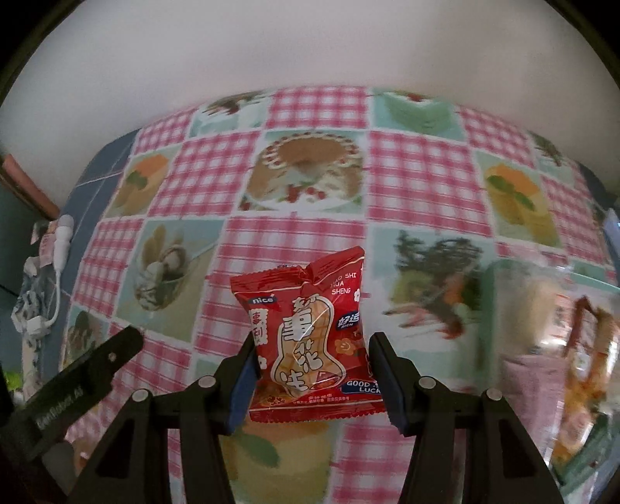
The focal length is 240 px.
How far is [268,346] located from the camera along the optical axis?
0.312 ft

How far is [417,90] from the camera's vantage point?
245 millimetres

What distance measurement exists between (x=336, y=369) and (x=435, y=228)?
0.15m

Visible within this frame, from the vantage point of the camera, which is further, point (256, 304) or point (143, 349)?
point (143, 349)

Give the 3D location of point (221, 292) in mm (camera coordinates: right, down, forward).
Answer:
(-73, 16, 180)

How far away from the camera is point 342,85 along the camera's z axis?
243 mm

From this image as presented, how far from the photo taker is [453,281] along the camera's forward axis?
162mm

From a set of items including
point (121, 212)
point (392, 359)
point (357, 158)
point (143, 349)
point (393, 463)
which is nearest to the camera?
point (392, 359)

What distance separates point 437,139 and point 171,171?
1.072 ft

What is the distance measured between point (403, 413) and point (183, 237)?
227 mm

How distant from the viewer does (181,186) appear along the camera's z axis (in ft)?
0.77

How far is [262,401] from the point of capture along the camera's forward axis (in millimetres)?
94

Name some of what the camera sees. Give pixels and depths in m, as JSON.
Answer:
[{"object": "peanut pack", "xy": [310, 337], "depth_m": 0.096}]

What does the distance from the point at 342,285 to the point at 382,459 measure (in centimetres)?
12.8

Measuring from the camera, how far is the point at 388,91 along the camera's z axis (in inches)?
9.10

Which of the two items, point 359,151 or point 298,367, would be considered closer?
point 298,367

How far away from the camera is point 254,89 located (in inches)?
11.49

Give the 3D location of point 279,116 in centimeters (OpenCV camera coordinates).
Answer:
(-4.2, -19.0, 24.3)
